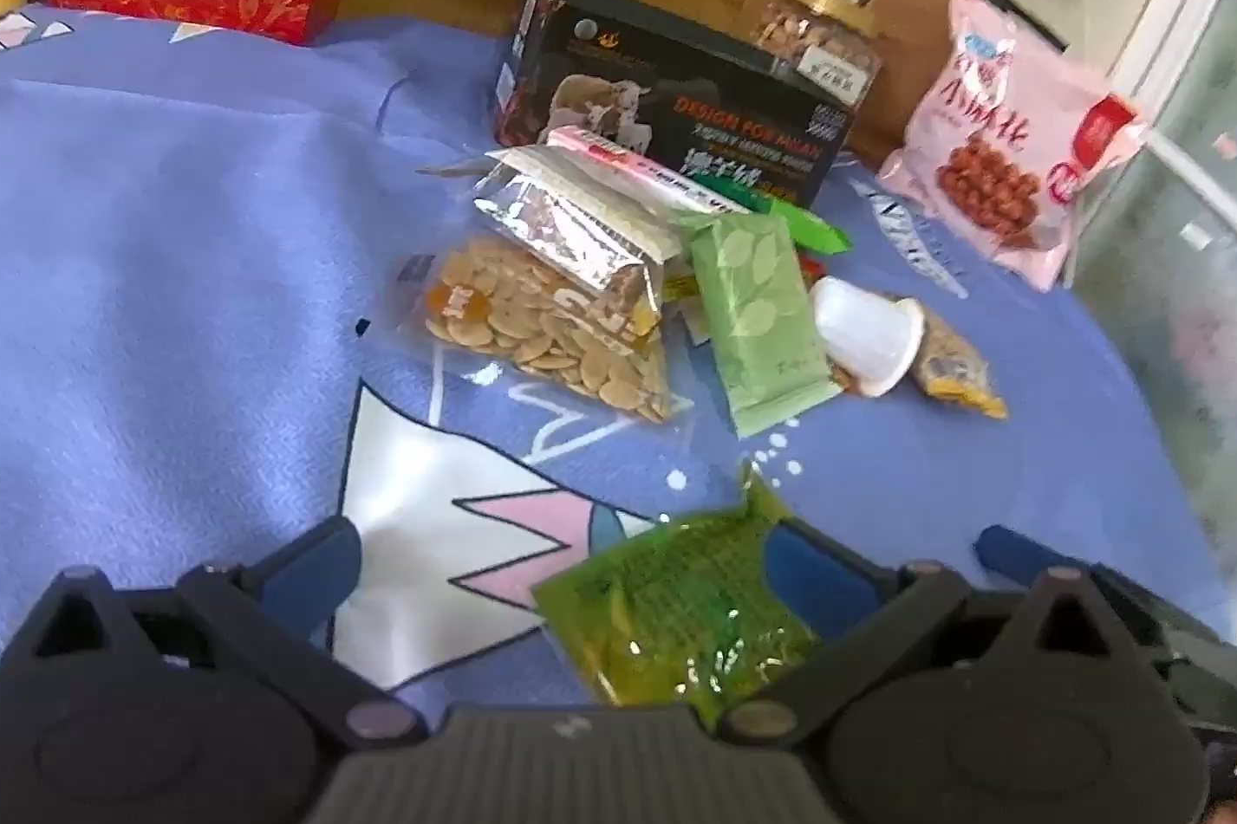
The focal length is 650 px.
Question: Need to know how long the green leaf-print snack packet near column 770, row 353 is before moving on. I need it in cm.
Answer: approx. 8.0 centimeters

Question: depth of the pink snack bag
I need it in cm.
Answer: approx. 46.3 centimeters

